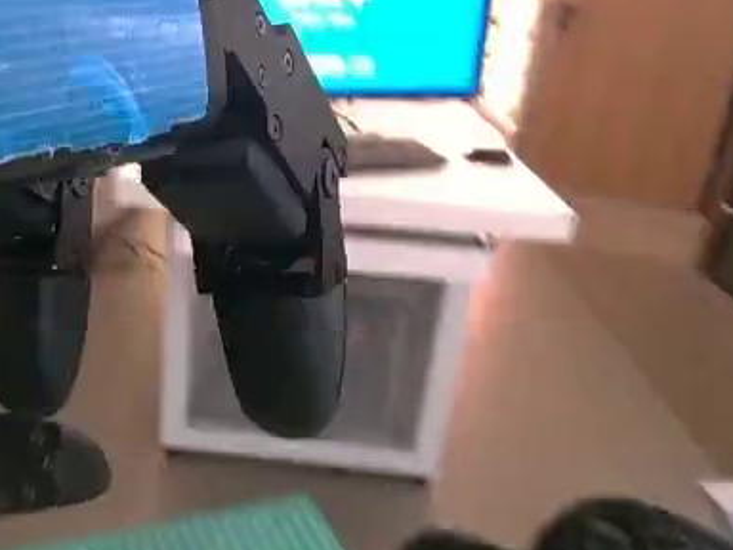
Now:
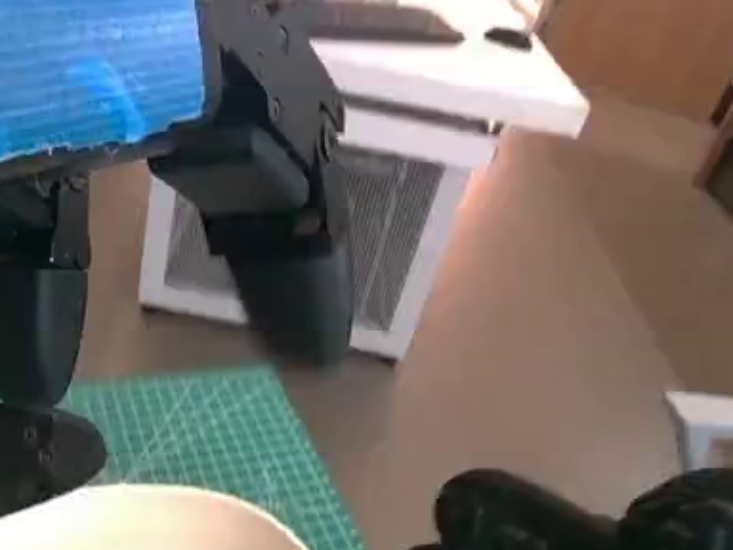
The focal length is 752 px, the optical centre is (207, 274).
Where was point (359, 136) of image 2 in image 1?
[358, 260]
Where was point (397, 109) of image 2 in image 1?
[394, 234]
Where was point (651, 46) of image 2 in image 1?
[626, 147]
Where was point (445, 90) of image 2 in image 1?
[436, 212]
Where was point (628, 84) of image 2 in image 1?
[611, 184]
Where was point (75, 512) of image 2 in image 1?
out of view
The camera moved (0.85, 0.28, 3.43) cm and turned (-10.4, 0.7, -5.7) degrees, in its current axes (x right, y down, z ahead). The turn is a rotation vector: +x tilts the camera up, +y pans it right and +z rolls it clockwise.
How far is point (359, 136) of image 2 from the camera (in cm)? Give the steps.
In image 1: (358, 260)
Lens distortion: small
With the camera's turn undone = (358, 260) rotated by (10.4, -0.7, 5.7) degrees = (359, 137)
Disparity in y = 137 − 136 = 1 px, too small to triangulate
Depth by eye ≈ 137.5 cm
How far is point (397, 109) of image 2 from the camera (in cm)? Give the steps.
In image 1: (394, 234)
Lens distortion: small
With the camera's turn undone = (394, 234) rotated by (10.4, -0.7, 5.7) degrees = (399, 114)
Disparity in y = 114 − 109 = 5 px, too small to triangulate
Depth by eye ≈ 134.7 cm
